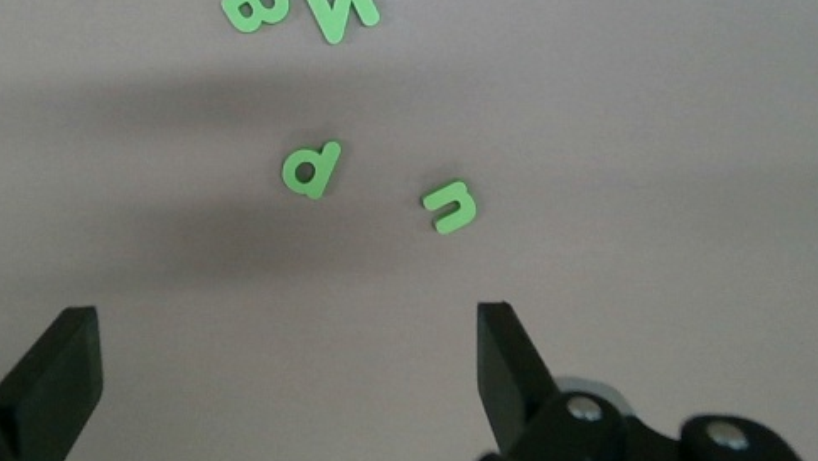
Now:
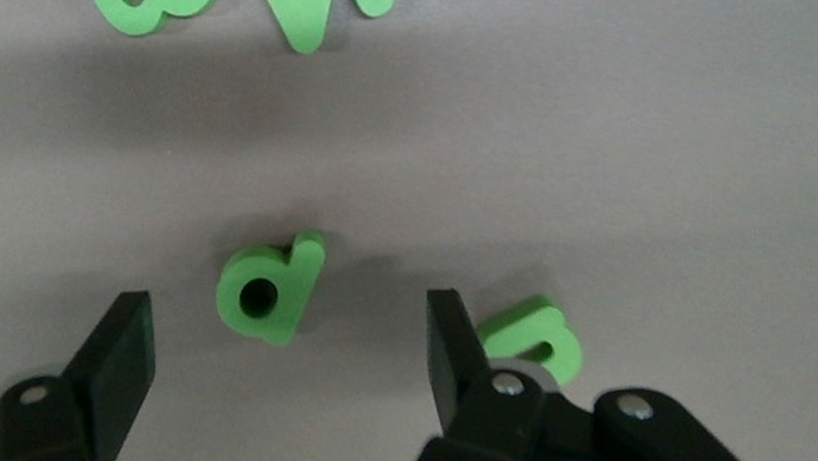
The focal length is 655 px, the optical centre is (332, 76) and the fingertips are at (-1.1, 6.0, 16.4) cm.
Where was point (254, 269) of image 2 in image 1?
[303, 156]
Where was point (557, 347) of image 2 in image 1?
[462, 203]
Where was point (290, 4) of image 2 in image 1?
[326, 18]
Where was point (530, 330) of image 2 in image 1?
[447, 193]
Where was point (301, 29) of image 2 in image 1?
[331, 31]
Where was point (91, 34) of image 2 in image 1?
[223, 32]
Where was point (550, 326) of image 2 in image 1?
[459, 192]
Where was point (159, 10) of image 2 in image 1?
[259, 20]
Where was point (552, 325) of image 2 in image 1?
[460, 191]
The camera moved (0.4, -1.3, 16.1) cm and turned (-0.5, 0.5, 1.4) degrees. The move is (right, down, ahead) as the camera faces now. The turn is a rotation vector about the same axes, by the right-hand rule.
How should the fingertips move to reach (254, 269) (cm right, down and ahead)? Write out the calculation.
Same point in image 1: (303, 156)
Lens distortion: small
Corrected for the turn = (303, 156) rotated by (0.5, -0.5, -1.4) degrees = (299, 151)
Disparity in y = 151 - 269 = -118 px
Pixels from centre = 151 - 76 = 75 px
Depth = (focal length * move down - pixels from centre * move ahead) / disparity = (655 * (-1.3) - 75 * 16.1) / (-118) = (-851.5 - 1207.5) / (-118) = -2059 / (-118) = 17.4 cm
Right of the camera = (x - centre x) * depth / focal length = (254 - 332) * 17.4 / 655 = -2.1 cm
Down from the camera = (y - centre y) * depth / focal length = (269 - 76) * 17.4 / 655 = 5.1 cm
From the fingertips = (right, down, depth) - fingertips = (-2.1, 5.1, 17.4) - (-1.1, 6.0, 16.4) = (-1.0, -0.9, 1.0) cm
Is that point where the fingertips would close? maybe
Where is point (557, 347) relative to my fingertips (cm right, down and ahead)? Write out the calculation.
Same point in image 1: (462, 203)
Lens distortion: small
Corrected for the turn = (462, 203) rotated by (0.5, -0.5, -1.4) degrees = (459, 194)
Disparity in y = 194 - 347 = -153 px
Pixels from centre = 194 - 76 = 118 px
Depth = (focal length * move down - pixels from centre * move ahead) / disparity = (655 * (-1.3) - 118 * 16.1) / (-153) = (-851.5 - 1899.8) / (-153) = -2751.3 / (-153) = 18.0 cm
Right of the camera = (x - centre x) * depth / focal length = (557 - 332) * 18.0 / 655 = 6.2 cm
Down from the camera = (y - centre y) * depth / focal length = (347 - 76) * 18.0 / 655 = 7.4 cm
From the fingertips = (right, down, depth) - fingertips = (6.2, 7.4, 18.0) - (-1.1, 6.0, 16.4) = (7.3, 1.4, 1.6) cm
Is that point where the fingertips would close? no
